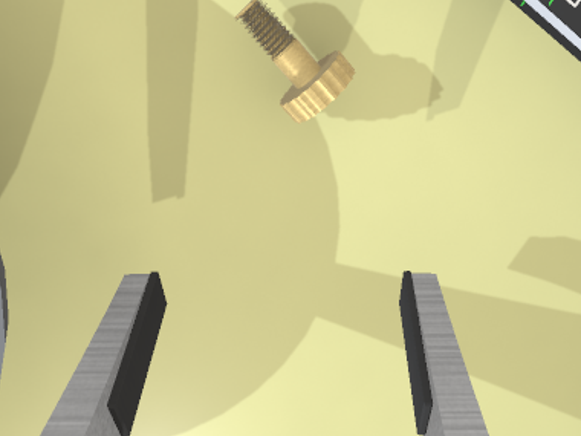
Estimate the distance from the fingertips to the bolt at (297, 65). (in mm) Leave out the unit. 53
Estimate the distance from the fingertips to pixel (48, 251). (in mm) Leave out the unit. 63
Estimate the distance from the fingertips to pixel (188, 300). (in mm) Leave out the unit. 35
